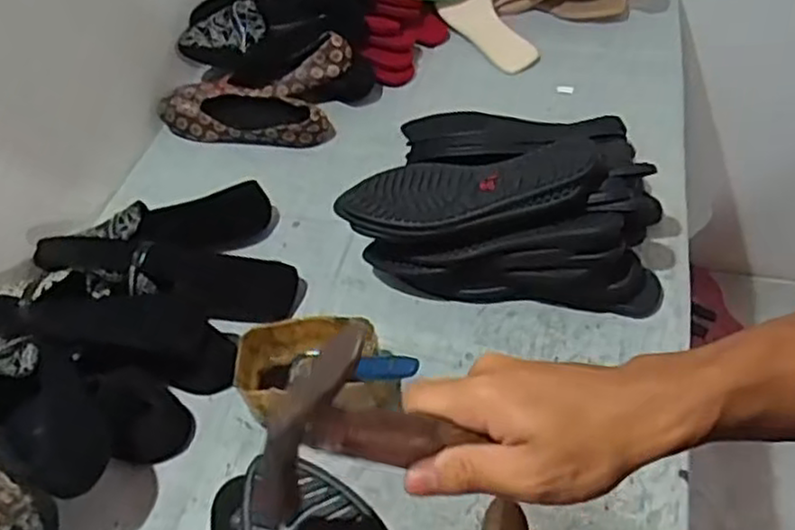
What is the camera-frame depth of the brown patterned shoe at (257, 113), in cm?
95.5
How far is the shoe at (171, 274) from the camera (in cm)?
72.0
